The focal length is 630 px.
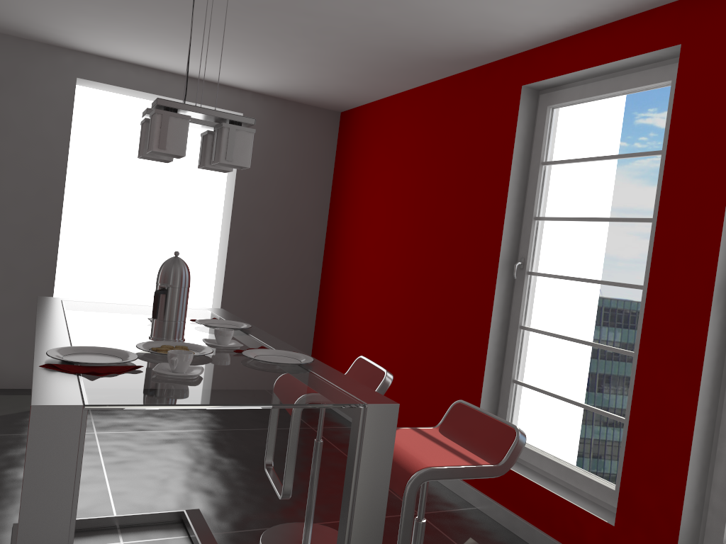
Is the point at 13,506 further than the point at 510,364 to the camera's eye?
No

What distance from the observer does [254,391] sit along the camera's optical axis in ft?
4.86

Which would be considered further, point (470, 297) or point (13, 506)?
point (470, 297)

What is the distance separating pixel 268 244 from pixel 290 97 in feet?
4.24

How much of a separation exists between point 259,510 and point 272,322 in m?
2.61

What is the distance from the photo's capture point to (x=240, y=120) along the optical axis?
1.95 meters

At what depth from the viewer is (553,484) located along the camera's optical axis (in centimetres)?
319

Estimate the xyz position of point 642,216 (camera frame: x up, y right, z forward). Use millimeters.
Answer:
(258, 1297, 2915)

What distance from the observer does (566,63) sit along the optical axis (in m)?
3.27

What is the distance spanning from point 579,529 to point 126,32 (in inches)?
157

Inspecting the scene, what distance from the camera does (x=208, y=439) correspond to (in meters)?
4.15

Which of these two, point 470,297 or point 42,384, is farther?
point 470,297

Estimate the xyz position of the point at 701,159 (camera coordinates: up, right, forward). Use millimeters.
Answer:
(458, 1370, 2545)

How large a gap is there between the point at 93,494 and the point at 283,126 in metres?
3.46

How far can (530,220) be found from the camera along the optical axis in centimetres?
356

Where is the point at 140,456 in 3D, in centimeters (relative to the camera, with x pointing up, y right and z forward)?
(-109, -131, 370)

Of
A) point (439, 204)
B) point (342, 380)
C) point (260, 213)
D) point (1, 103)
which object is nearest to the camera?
point (342, 380)

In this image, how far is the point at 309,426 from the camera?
15.5ft

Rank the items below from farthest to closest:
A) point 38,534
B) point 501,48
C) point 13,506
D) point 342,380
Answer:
point 501,48, point 13,506, point 342,380, point 38,534

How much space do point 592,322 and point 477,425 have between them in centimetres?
122

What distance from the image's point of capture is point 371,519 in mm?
1527

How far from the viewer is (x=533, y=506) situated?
3.18 meters

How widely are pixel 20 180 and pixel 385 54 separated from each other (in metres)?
2.85
